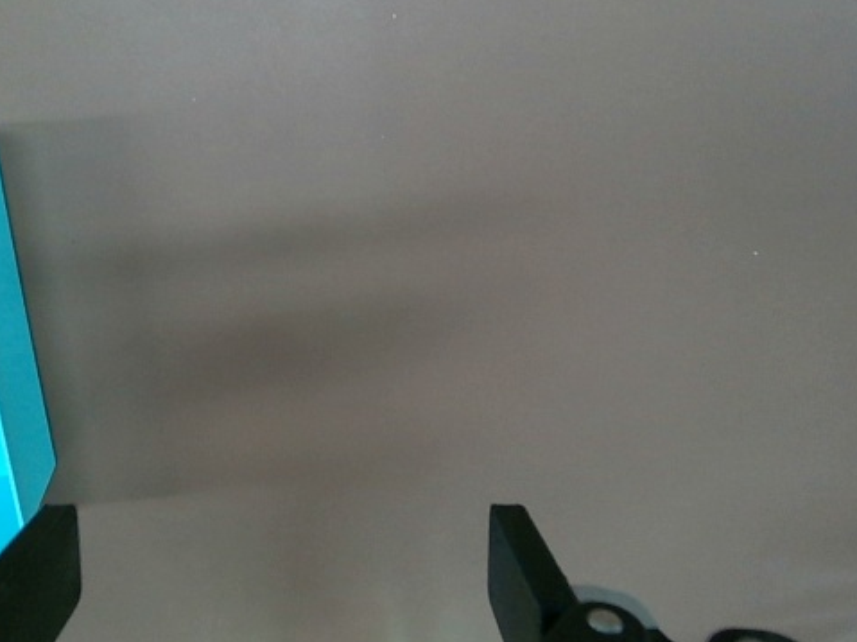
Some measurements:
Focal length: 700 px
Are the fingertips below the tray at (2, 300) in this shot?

yes

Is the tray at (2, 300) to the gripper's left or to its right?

left

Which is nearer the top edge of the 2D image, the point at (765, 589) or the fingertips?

the fingertips

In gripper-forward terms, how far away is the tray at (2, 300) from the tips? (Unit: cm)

approx. 35.8 centimetres

